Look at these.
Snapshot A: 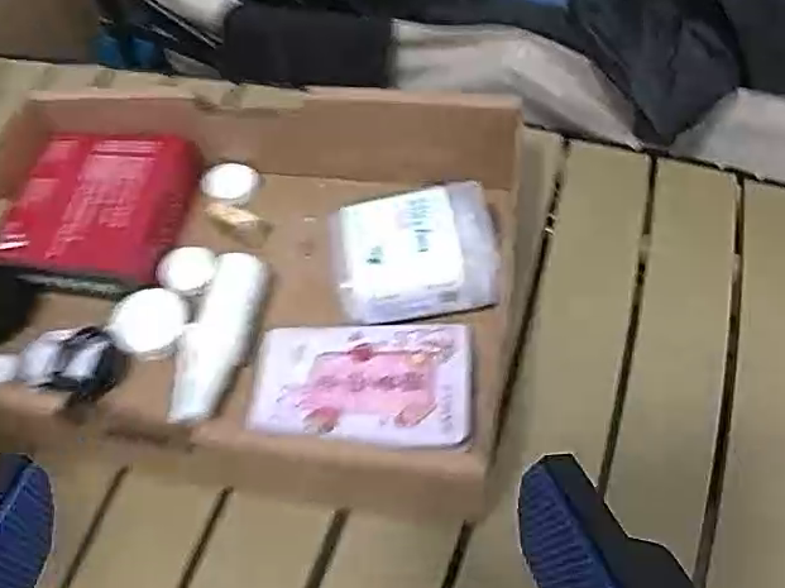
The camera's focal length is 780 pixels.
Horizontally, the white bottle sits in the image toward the left.
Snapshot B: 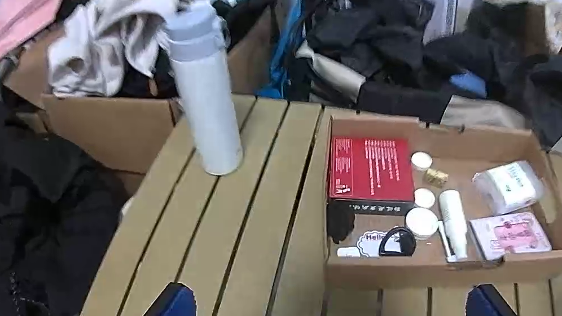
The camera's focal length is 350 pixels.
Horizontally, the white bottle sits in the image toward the right.
